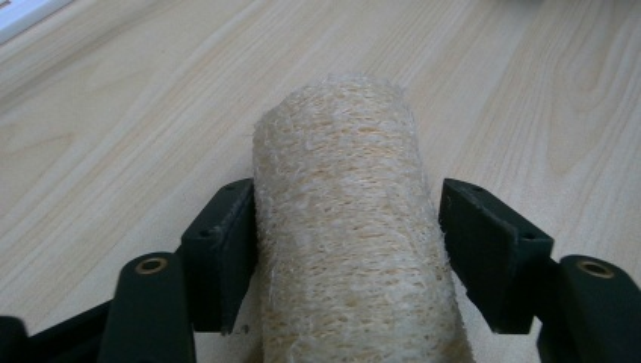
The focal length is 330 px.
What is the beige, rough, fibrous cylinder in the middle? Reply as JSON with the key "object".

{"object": "loofah"}

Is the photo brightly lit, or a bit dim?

A bit dim, with soft light

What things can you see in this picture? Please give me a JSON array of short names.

["loofah", "black gripper fingers", "light wood-grain surface", "white object at the top left corner", "dark object at the top edge"]

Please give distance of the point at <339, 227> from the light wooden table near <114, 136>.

About 4.3 inches apart.

